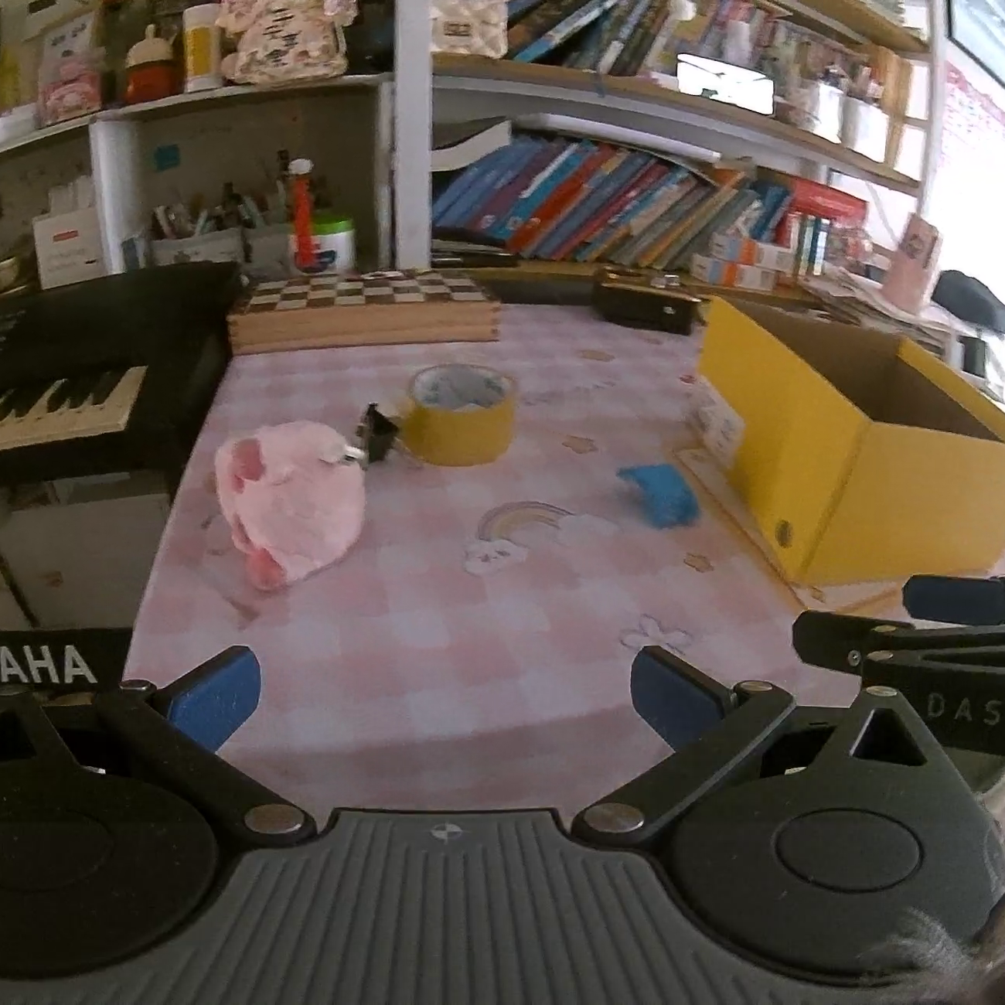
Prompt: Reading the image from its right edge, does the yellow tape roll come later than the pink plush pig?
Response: no

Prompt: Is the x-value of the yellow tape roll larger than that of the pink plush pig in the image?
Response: yes

